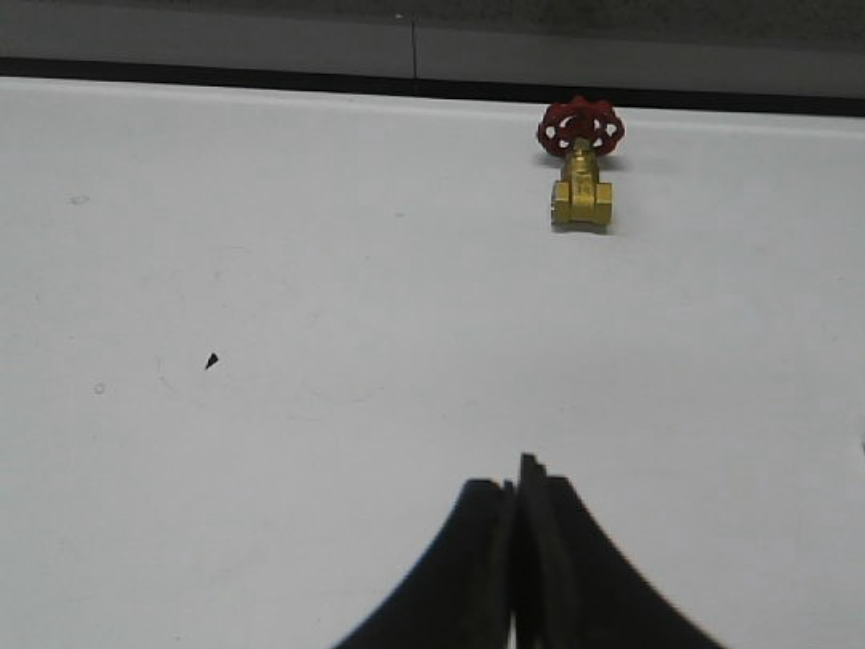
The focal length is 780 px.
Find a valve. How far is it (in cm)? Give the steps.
Location: (582, 128)
Edges: (577, 222), (582, 96)
Size in the image = sqrt((582 - 577)^2 + (222 - 96)^2) = 126 px
Real size: about 7.4 cm
Distance from the camera = focal length * real size / size in the image = 780 * 7.4 / 126 = 45.8 cm
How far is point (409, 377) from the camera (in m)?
0.39
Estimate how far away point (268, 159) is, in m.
0.49
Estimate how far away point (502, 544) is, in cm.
10.1
